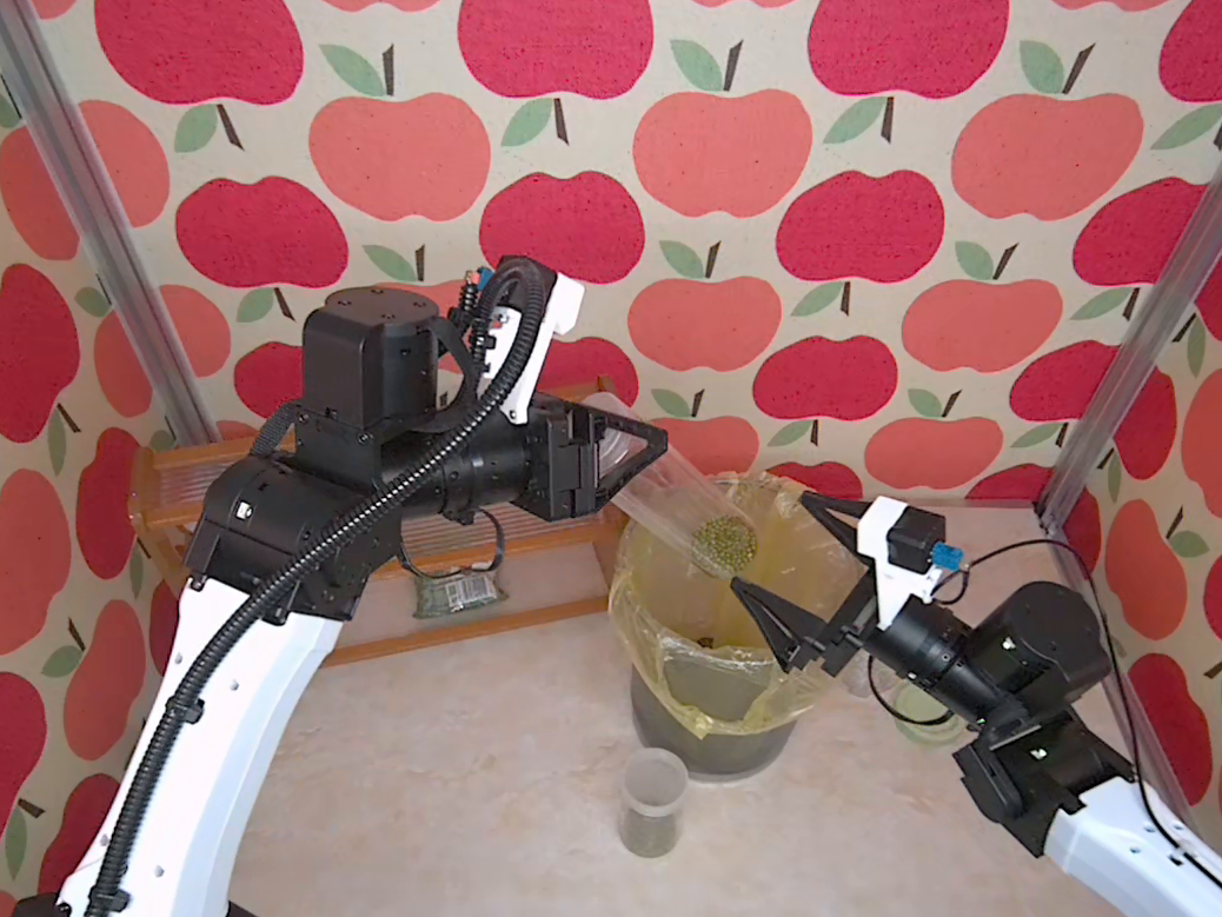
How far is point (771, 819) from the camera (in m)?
0.939
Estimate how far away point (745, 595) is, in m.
0.629
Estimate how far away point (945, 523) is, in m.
0.542
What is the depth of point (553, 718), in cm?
101.4
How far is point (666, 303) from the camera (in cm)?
103.7
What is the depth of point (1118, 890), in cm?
51.5
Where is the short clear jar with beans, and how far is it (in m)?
(653, 804), 0.822 m
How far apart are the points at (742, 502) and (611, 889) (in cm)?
42.0
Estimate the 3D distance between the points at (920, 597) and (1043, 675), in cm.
9.2
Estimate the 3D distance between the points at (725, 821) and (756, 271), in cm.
63.0
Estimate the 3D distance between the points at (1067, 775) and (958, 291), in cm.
67.8
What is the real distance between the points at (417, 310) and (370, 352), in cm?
4.3
